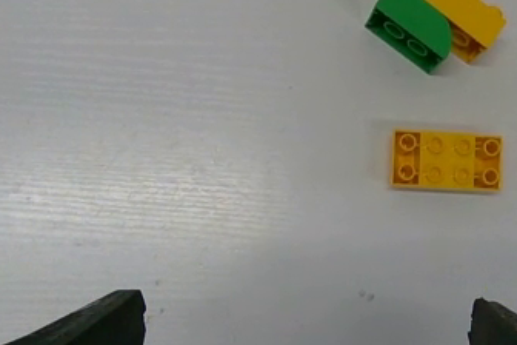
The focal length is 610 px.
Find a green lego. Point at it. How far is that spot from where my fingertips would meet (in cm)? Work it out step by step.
Where the fingertips would meet: at (303, 310), depth ~ 14.9 cm
Green lego: at (405, 20), depth ~ 31.9 cm
Ahead = object depth - fingertip depth = 31.9 - 14.9 = 17.0 cm
Right of the fingertips ~ 4.7 cm
Down from the fingertips ~ -13.4 cm
Total distance = sqrt(ahead**2 + right**2 + down**2) = sqrt(17.0**2 + 4.7**2 + (-13.4)**2) = 22.2 cm
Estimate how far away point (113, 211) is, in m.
0.331
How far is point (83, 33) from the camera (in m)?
0.329
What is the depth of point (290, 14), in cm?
34.2
